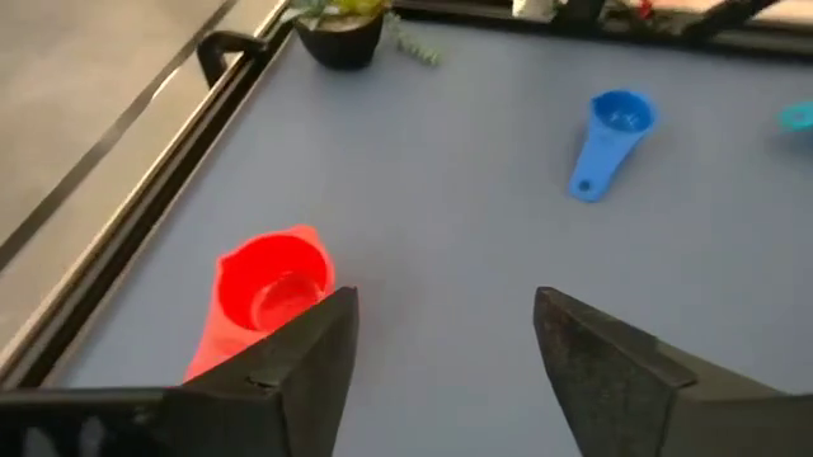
[request] Where does the red cup located at (269, 286) sit, left or right, with respect to the gripper?
[reply] left
[request] if the hand moves 80 millimeters straight ahead, does it still fall short of the red cup located at (269, 286)
[reply] yes
